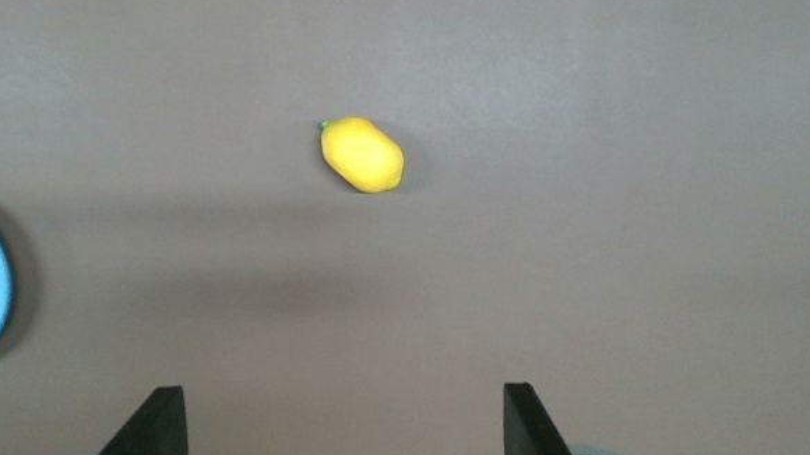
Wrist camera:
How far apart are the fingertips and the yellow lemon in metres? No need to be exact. 0.34 m
